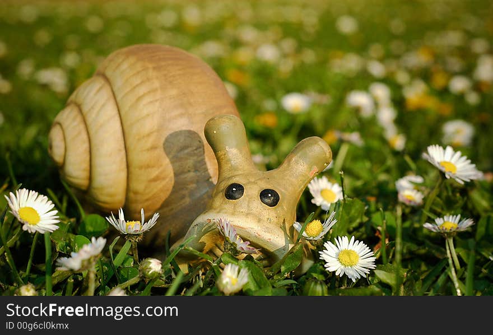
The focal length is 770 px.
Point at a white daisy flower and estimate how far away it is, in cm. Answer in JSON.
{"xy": [452, 163], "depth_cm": 31.7}
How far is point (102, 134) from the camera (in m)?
0.304
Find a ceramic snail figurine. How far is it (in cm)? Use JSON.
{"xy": [174, 154], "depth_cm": 30.1}
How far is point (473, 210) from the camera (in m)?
0.347
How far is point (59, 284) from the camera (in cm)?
27.9
